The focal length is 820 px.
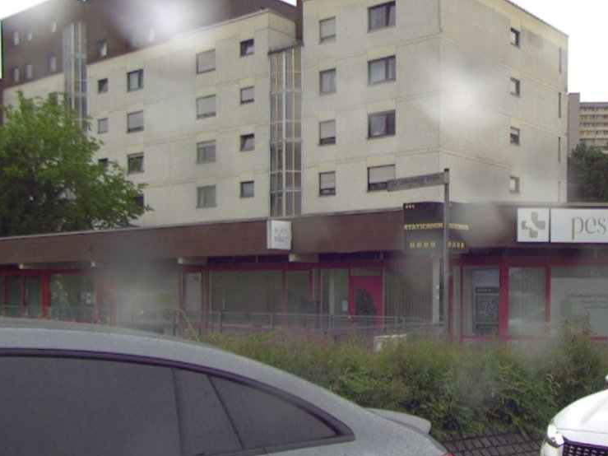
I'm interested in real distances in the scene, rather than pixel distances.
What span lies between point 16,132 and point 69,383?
4059 centimetres

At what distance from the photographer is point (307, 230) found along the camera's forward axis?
24257 mm

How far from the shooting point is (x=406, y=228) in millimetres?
16906

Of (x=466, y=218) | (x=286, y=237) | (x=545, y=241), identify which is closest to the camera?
(x=466, y=218)

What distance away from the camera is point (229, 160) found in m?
50.7

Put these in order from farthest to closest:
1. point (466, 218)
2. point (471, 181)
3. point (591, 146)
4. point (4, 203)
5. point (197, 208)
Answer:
point (591, 146) → point (197, 208) → point (471, 181) → point (4, 203) → point (466, 218)

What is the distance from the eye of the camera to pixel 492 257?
21.5 meters

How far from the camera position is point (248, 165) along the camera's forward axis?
49.5 m

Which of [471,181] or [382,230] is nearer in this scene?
[382,230]

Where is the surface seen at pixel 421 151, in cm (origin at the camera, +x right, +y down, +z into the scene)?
(595, -370, 4141)

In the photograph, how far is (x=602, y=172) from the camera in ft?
214

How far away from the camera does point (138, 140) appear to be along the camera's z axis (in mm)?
56633

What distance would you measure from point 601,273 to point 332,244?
745cm

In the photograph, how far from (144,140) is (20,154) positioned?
1506cm

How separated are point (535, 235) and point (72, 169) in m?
27.6

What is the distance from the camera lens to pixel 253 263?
27.3 metres

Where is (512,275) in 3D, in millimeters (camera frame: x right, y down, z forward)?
(5572, 1208, 21435)

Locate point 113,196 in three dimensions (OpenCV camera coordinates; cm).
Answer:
(-1053, -162, 4659)

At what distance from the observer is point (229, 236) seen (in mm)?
26476

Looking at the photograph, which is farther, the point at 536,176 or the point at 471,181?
the point at 536,176

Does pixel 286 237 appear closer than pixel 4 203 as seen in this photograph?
Yes

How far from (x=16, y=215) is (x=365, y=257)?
21.6 m

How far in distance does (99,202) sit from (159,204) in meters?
12.4
